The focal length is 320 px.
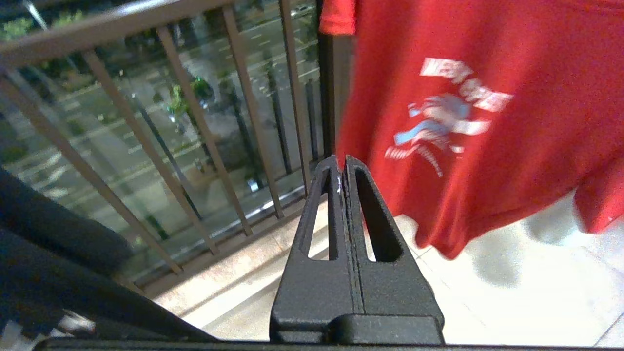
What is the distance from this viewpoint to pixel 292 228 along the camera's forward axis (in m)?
1.30
